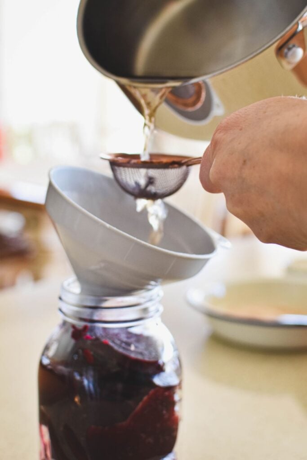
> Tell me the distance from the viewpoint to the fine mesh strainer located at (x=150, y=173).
692 mm
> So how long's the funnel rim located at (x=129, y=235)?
123 mm
